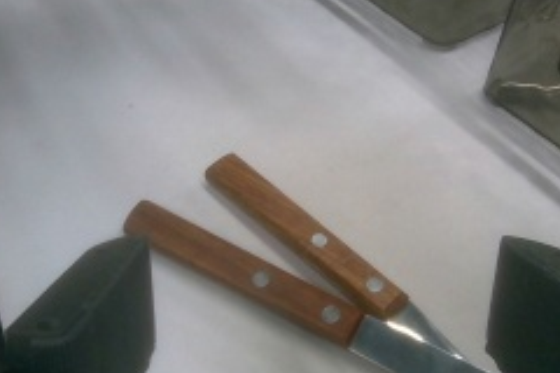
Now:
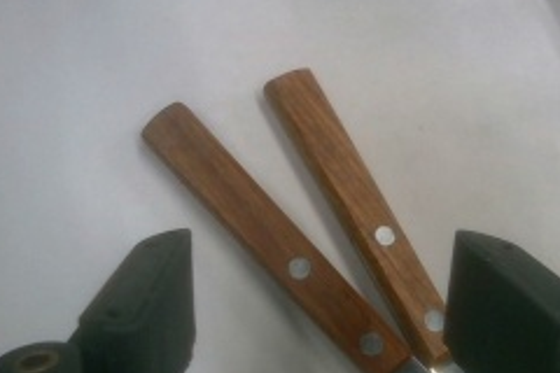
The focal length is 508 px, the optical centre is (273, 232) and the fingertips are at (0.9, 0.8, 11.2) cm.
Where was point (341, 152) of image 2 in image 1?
[271, 197]
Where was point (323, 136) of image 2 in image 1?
[254, 190]
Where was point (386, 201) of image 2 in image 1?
[313, 218]
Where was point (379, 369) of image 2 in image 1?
[342, 331]
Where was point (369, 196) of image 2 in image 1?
[300, 218]
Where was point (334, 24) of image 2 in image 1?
[246, 123]
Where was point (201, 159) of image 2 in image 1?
[169, 230]
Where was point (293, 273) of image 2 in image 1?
[257, 284]
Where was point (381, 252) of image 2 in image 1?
[320, 251]
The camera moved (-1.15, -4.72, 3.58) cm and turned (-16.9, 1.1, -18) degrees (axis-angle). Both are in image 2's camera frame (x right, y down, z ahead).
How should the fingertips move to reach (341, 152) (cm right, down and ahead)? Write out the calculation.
In image 1: (271, 197)
Lens distortion: small
Corrected for the turn = (271, 197) rotated by (16.9, -1.1, 18) degrees = (297, 41)
Parallax in y = 41 - 152 = -111 px
Pixels from centre = 41 - 232 = -191 px
Depth = (focal length * move down - pixels from centre * move ahead) / parallax = (508 * (-4.72) - (-191) * 3.58) / (-111) = (-2397.76 - (-683.78)) / (-111) = -1713.98 / (-111) = 15.4 cm
Right of the camera = (x - centre x) * depth / focal length = (341 - 273) * 15.4 / 508 = 2.1 cm
Down from the camera = (y - centre y) * depth / focal length = (152 - 232) * 15.4 / 508 = -2.4 cm
From the fingertips = (right, down, depth) - fingertips = (2.1, -2.4, 15.4) - (0.9, 0.8, 11.2) = (1.2, -3.2, 4.2) cm
Between the fingers? no
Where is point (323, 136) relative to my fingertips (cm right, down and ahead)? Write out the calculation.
In image 1: (254, 190)
Lens distortion: small
Corrected for the turn = (254, 190) rotated by (16.9, -1.1, 18) degrees = (282, 27)
Parallax in y = 27 - 136 = -109 px
Pixels from centre = 27 - 232 = -205 px
Depth = (focal length * move down - pixels from centre * move ahead) / parallax = (508 * (-4.72) - (-205) * 3.58) / (-109) = (-2397.76 - (-733.9)) / (-109) = -1663.86 / (-109) = 15.3 cm
Right of the camera = (x - centre x) * depth / focal length = (323 - 273) * 15.3 / 508 = 1.5 cm
Down from the camera = (y - centre y) * depth / focal length = (136 - 232) * 15.3 / 508 = -2.9 cm
From the fingertips = (right, down, depth) - fingertips = (1.5, -2.9, 15.3) - (0.9, 0.8, 11.2) = (0.6, -3.7, 4.1) cm
Between the fingers? no
